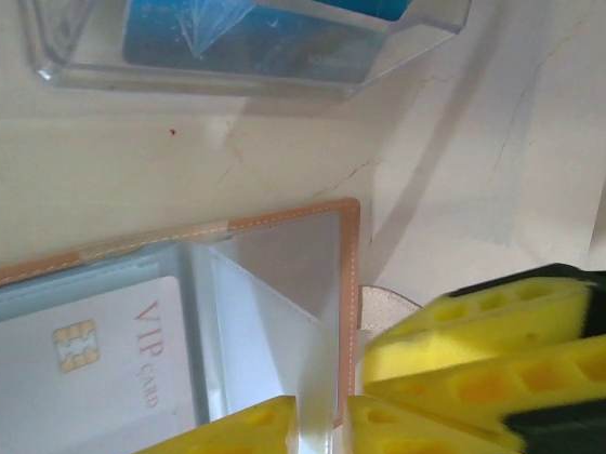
Do you have the pale credit card in sight? yes
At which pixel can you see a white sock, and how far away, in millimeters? I can't spot any white sock.
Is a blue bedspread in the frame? no
